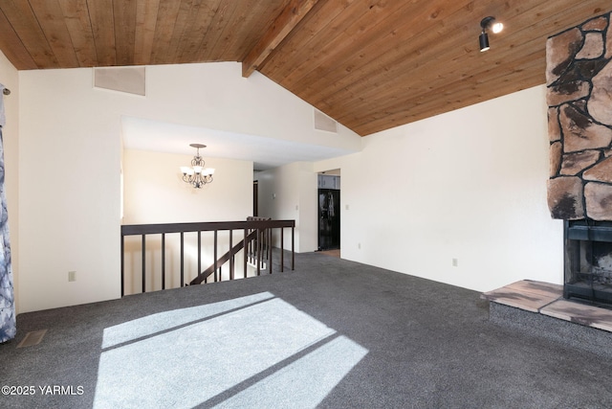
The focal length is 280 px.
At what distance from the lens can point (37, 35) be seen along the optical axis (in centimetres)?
252

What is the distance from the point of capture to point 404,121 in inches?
186

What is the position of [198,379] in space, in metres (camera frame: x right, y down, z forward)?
(-0.72, 1.18, 1.87)

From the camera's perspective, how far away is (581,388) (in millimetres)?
1779

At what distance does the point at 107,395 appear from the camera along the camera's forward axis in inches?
67.1

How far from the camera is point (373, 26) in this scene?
10.3 feet

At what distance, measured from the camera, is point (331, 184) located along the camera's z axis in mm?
8094

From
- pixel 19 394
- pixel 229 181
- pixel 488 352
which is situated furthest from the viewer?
pixel 229 181

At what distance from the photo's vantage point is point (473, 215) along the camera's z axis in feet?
12.8

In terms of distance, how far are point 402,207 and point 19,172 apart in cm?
515

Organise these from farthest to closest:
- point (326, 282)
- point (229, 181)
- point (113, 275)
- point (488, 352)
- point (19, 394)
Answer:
point (229, 181) > point (326, 282) > point (113, 275) > point (488, 352) > point (19, 394)

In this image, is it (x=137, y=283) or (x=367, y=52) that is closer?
(x=367, y=52)

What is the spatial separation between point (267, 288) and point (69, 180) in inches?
107

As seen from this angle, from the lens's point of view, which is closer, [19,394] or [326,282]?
[19,394]

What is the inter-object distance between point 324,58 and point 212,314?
356 cm

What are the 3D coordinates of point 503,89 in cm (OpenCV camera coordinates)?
(247, -143, 346)

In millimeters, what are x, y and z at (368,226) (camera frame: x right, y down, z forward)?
(1261, 443, 5578)

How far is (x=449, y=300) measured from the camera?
11.4ft

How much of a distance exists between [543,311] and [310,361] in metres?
2.11

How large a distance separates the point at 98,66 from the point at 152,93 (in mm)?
603

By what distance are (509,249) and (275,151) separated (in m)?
4.20

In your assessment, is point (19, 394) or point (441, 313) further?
point (441, 313)

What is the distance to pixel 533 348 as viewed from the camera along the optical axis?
2.28 metres
